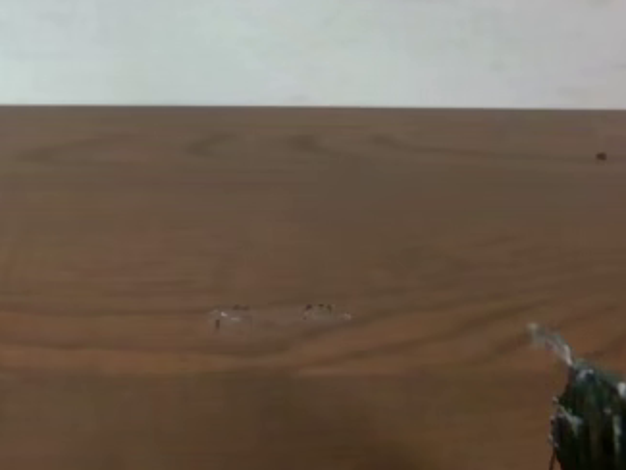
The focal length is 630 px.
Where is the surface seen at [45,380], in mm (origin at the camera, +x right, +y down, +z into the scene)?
(-136, 74, 305)

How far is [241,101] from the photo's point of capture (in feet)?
2.001

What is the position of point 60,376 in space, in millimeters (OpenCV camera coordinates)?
(-129, 72, 309)

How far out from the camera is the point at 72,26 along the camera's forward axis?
21.29 inches

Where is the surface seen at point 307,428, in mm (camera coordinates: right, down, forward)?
(-4, 91, 303)

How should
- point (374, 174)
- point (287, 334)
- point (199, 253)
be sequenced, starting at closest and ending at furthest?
point (287, 334)
point (199, 253)
point (374, 174)

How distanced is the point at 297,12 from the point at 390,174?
180 mm

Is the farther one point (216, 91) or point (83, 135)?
point (216, 91)

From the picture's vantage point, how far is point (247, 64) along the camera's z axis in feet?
1.938

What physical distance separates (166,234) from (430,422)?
0.689ft

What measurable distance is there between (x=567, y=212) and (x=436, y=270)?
14.2 cm

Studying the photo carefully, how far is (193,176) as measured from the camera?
19.28 inches

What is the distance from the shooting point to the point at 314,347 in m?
0.348

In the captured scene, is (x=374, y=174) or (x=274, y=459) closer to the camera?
(x=274, y=459)

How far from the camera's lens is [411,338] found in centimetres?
36.3

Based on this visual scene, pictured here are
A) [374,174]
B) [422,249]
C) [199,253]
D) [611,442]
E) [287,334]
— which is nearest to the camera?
[611,442]

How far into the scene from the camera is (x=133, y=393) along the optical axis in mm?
306

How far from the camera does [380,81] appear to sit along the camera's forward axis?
623 millimetres

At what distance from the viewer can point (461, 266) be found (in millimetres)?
426

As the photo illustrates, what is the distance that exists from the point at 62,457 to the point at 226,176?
0.270m

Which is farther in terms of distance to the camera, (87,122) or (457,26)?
(457,26)

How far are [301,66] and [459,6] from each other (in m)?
0.156

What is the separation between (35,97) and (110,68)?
81 mm
